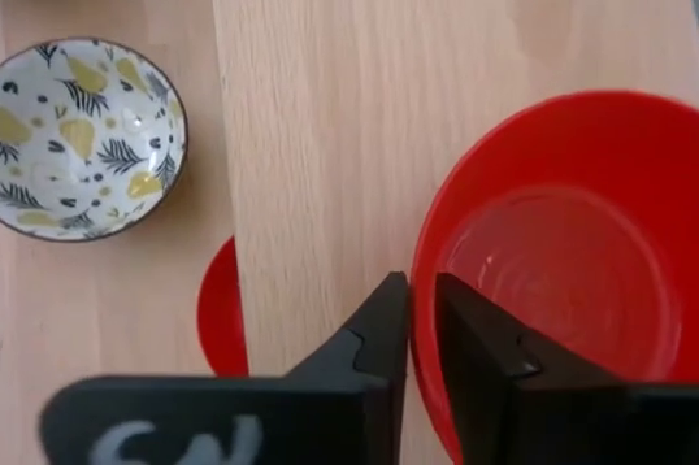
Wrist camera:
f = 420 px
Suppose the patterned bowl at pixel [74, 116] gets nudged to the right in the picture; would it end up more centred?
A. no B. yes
B
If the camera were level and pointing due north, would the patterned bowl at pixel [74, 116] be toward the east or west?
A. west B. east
A
